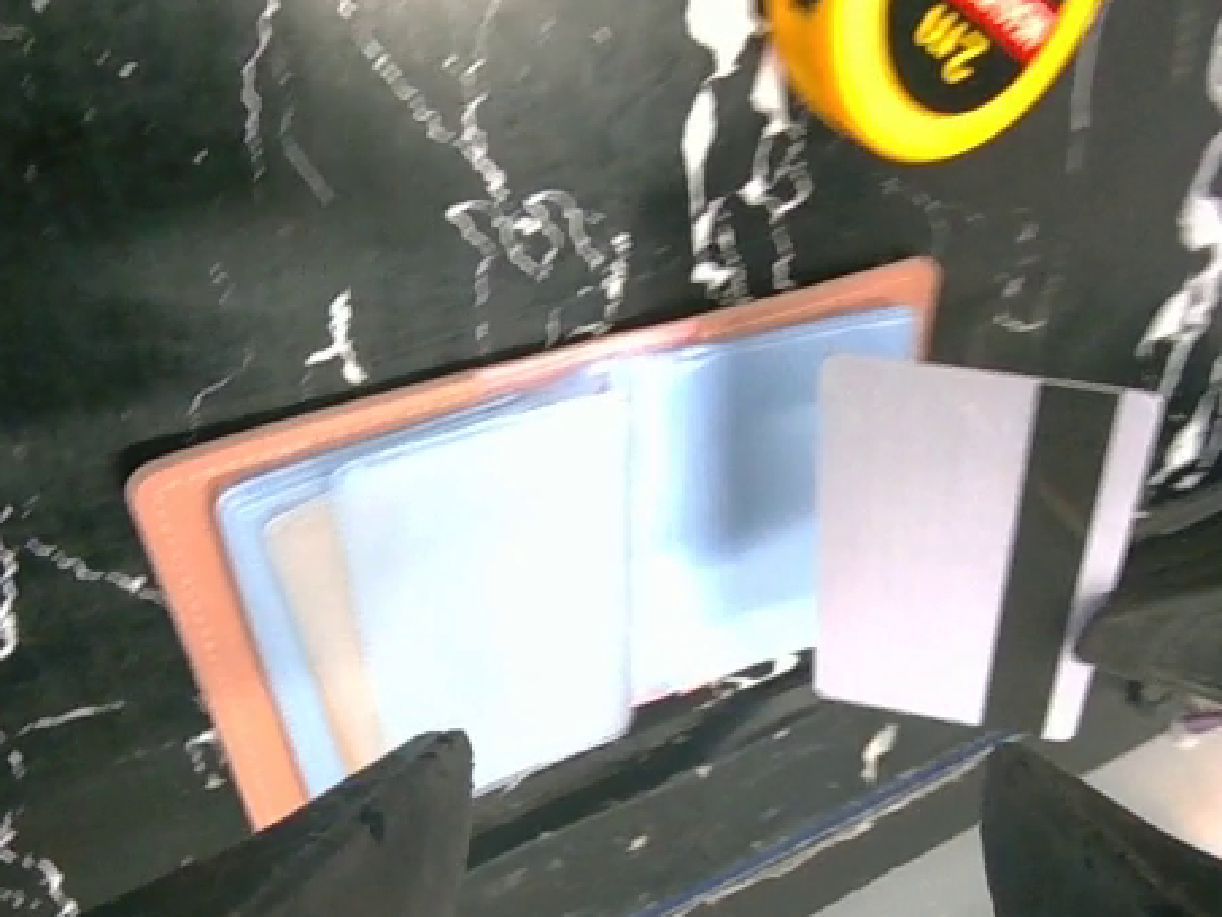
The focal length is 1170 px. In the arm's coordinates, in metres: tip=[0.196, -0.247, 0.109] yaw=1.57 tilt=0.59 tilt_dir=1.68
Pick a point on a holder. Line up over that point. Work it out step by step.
Holder: pixel (492, 581)
Going straight down, the gripper lands at: (454, 425)
Error right in the picture ~ 0.001 m
Error up in the picture ~ -0.036 m
Picture right, in the arm's axes = (cos(yaw), sin(yaw)) = (cos(1.57), sin(1.57)) = (0.001, 1.000)
Picture up, in the arm's axes = (-sin(yaw), cos(yaw)) = (-1.000, 0.001)
Move = error right * picture right + error up * picture up = 0.001 * (0.001, 1.000) + (-0.036) * (-1.000, 0.001) = (0.036, 0.001) m
Goal = tip + move = (0.196, -0.247) + (0.036, 0.001) = (0.232, -0.246) m
Length of the move = sqrt(0.036**2 + 0.001**2) = 0.036 m
Lined up already (within 0.02 m)? 0.036 >= 0.02, so no
